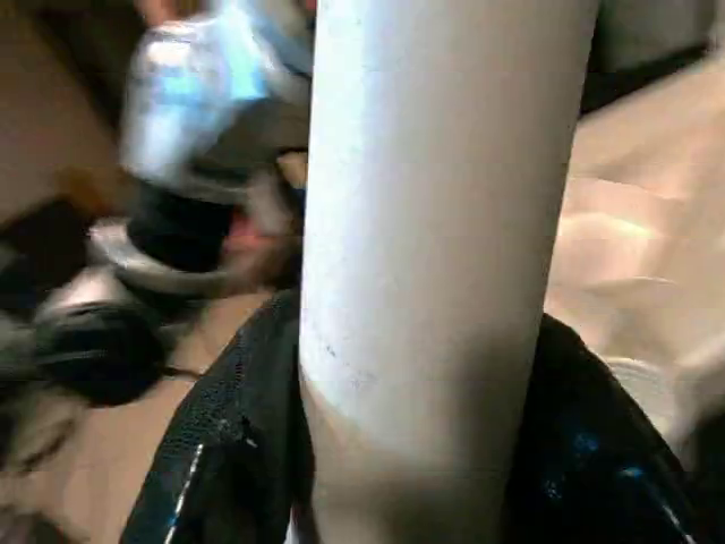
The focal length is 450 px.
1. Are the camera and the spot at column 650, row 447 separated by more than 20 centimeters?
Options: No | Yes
No
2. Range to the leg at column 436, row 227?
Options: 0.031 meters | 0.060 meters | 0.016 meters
0.060 meters
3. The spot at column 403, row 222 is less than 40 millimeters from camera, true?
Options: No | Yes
No
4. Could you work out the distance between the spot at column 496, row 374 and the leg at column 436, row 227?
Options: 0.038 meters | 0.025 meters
0.025 meters
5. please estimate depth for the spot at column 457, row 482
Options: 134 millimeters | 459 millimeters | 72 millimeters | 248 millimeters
72 millimeters
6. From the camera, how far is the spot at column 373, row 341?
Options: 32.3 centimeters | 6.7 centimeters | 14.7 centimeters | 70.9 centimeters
6.7 centimeters
